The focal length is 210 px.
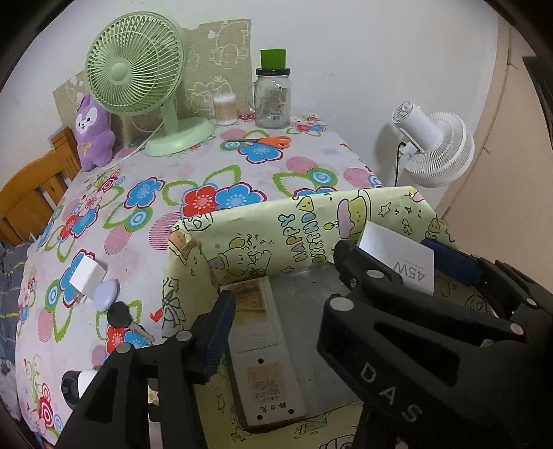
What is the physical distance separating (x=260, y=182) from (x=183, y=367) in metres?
0.275

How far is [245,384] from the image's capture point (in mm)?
126

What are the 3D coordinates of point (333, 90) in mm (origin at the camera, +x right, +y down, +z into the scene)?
(157, -436, 486)

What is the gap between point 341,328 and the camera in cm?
5.4

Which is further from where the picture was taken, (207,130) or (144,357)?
(207,130)

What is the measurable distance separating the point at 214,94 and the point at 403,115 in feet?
1.706

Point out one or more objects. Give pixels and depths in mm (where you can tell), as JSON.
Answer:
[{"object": "grey power strip", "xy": [262, 352], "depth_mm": 141}, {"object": "white fan", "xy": [435, 145], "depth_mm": 455}, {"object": "yellow-green gift-wrapped box", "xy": [294, 221], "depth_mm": 144}, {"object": "black key", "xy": [121, 316], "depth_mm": 172}, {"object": "green fan", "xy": [138, 76]}, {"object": "floral tablecloth", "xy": [207, 172], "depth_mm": 322}]

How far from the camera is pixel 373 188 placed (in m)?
0.147

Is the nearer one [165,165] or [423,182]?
[165,165]

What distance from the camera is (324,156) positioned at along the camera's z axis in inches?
13.83

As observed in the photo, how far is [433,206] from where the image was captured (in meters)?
1.015

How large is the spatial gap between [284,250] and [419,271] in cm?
9.9

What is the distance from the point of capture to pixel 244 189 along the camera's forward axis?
0.292 meters

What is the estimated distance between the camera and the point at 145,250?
0.749 ft

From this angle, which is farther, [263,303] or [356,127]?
[356,127]

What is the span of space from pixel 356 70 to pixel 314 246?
59.5 cm

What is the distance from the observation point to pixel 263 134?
0.405m

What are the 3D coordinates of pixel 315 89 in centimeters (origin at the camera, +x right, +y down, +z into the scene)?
(10.1, -42.5, 47.9)
